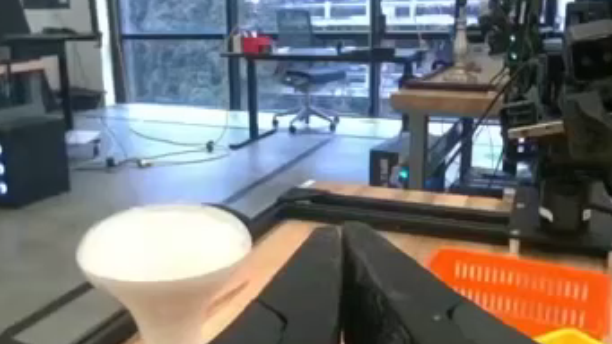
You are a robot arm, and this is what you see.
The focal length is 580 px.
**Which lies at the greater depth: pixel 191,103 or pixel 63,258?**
pixel 191,103

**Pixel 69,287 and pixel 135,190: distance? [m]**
approx. 1.31 m

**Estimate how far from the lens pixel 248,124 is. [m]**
approx. 4.95 m

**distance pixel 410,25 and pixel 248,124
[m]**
approx. 1.58 m

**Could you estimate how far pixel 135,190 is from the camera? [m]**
approx. 3.76 m

